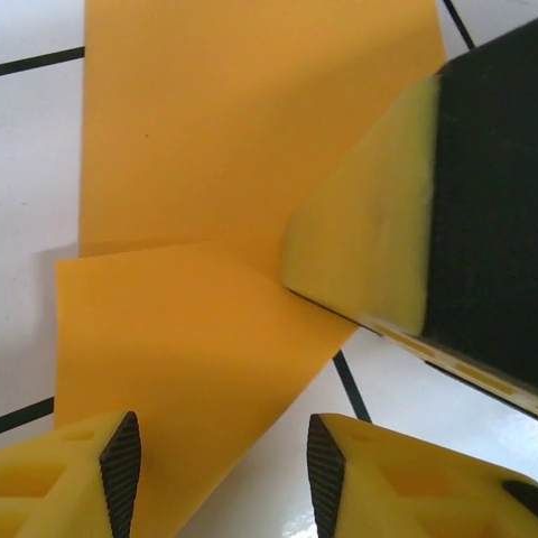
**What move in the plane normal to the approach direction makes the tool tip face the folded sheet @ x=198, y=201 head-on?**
left by 0.3 inches, up by 1.2 inches

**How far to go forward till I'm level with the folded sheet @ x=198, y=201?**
2.4 inches

